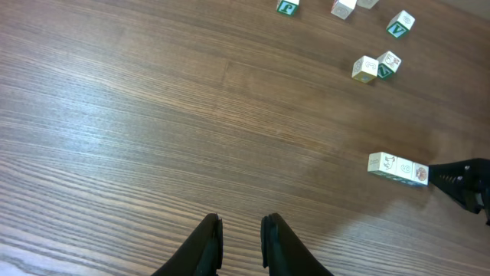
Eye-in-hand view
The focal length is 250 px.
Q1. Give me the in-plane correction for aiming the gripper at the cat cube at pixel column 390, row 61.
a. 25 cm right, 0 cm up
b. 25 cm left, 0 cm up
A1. a. 25 cm right, 0 cm up

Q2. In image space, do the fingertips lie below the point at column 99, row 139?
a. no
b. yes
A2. b. yes

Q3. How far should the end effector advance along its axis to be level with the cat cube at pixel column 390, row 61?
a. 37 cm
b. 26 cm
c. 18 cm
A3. a. 37 cm

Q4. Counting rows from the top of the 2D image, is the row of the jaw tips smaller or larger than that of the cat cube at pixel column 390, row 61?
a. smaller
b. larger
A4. b. larger

